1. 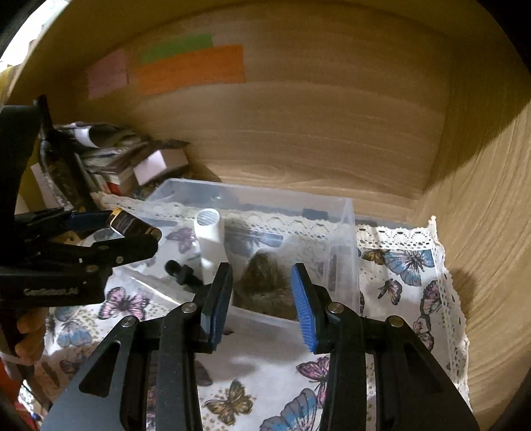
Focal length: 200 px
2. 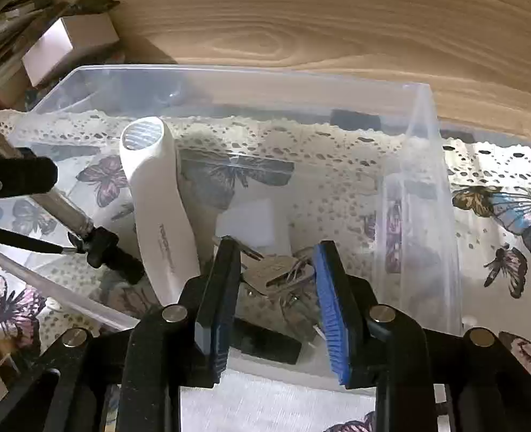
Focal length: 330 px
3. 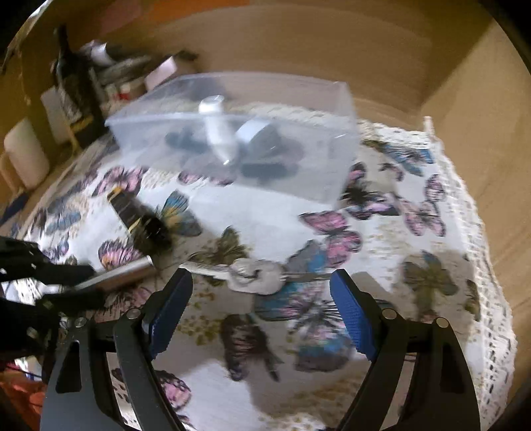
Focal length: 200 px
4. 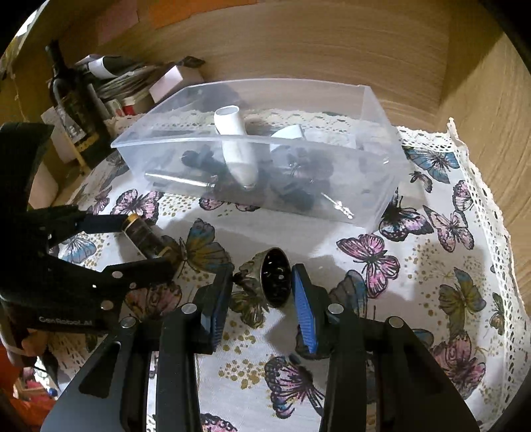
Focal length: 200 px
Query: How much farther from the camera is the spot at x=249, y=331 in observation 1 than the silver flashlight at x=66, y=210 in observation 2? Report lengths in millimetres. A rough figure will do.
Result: 25 millimetres
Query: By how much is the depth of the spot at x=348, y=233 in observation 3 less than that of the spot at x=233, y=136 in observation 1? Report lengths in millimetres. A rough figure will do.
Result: 154 millimetres
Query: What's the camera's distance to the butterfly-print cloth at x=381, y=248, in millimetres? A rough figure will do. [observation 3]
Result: About 146 millimetres
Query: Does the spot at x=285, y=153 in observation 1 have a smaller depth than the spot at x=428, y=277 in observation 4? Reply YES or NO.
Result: NO
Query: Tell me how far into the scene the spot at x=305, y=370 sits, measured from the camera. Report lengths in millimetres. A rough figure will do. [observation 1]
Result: About 152 millimetres
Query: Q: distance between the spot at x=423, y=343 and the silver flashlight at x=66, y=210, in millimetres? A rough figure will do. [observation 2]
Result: About 177 millimetres
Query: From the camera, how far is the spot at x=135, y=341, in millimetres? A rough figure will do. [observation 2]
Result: About 70 millimetres
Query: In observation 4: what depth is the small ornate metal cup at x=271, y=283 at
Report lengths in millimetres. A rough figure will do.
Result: About 123 millimetres
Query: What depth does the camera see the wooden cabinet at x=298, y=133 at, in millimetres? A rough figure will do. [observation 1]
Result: About 286 millimetres
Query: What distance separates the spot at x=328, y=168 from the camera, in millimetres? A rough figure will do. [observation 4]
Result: About 122 millimetres
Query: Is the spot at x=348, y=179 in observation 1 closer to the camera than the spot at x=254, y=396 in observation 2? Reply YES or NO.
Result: NO
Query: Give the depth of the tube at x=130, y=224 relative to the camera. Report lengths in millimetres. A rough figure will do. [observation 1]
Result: About 155 millimetres
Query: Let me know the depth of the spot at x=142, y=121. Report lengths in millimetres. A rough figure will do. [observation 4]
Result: About 189 millimetres
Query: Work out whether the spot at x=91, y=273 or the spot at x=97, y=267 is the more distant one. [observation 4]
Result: The spot at x=97, y=267
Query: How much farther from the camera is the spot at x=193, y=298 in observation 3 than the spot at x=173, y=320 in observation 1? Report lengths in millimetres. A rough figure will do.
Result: 59 millimetres
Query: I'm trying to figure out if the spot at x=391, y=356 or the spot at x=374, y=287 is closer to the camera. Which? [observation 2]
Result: The spot at x=391, y=356
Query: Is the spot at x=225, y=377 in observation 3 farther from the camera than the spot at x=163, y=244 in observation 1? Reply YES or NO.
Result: NO
